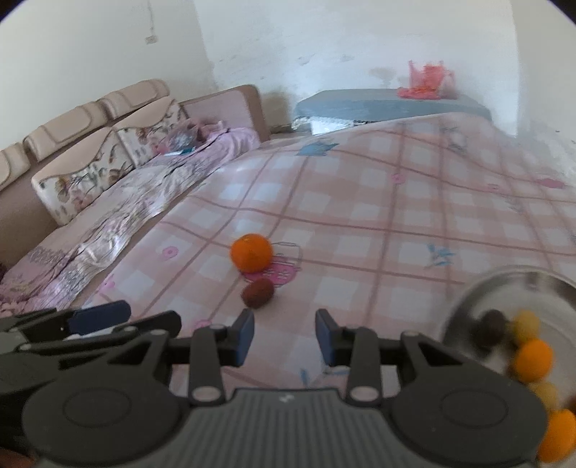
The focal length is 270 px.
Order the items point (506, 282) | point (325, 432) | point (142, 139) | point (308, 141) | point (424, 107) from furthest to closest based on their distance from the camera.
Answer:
1. point (142, 139)
2. point (424, 107)
3. point (308, 141)
4. point (506, 282)
5. point (325, 432)

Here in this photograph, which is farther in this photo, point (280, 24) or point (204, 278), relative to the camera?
point (280, 24)

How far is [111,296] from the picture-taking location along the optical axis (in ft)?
0.760

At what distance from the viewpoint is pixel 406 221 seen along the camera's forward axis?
0.281 m

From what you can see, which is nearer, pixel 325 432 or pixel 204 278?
pixel 325 432

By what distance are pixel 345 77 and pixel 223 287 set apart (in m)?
2.315

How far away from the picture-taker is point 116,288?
0.787 feet

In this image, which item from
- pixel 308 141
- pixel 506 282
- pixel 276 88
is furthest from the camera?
pixel 276 88

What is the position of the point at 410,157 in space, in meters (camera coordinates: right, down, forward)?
(0.177, -0.139, 0.341)

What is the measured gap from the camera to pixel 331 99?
61.51 inches

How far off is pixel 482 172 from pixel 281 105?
236.7cm

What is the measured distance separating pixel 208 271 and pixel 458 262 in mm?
249

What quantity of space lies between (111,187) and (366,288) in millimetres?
1505

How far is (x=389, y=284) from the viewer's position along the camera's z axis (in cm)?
21.8

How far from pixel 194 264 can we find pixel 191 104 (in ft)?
6.057

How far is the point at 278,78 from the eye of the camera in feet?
6.903

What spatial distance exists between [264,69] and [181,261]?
2495mm

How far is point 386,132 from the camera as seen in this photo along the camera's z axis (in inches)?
14.31

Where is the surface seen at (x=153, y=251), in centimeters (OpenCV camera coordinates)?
(-15.5, -0.3, 28.5)

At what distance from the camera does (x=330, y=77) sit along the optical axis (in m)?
1.947

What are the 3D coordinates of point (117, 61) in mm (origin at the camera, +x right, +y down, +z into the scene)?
(-1271, -1430, 1302)

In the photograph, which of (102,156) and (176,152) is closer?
(102,156)

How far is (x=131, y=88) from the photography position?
4.322 feet
